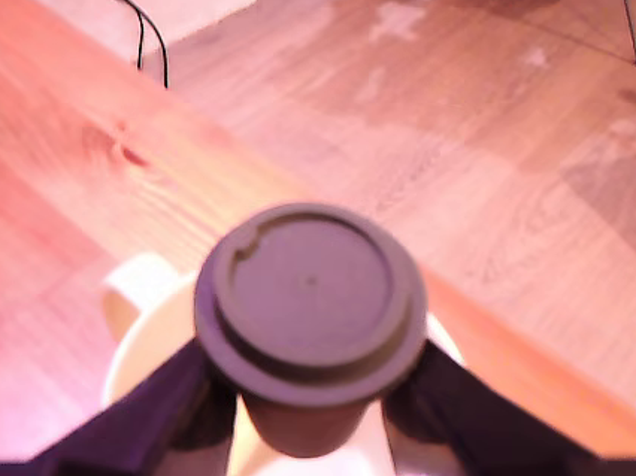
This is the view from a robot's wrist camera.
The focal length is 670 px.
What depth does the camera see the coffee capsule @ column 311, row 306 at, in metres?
Somewhere near 0.10 m.
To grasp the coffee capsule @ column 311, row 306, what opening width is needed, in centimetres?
4 cm, roughly.
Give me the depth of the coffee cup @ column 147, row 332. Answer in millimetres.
Looks like 157 mm.
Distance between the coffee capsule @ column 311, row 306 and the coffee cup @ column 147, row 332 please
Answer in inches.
Somewhere around 3 in.
